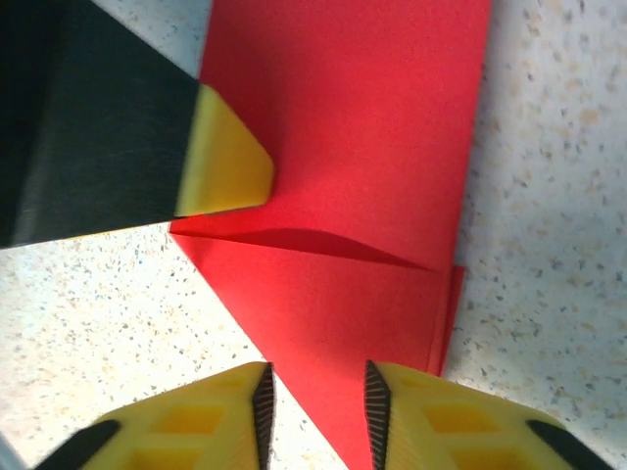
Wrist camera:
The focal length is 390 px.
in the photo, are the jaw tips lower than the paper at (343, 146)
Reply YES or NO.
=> YES
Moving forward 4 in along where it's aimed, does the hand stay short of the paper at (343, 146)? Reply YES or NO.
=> NO
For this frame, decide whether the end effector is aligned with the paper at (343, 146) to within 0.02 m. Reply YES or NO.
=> NO
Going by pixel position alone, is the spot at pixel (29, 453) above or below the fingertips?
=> below
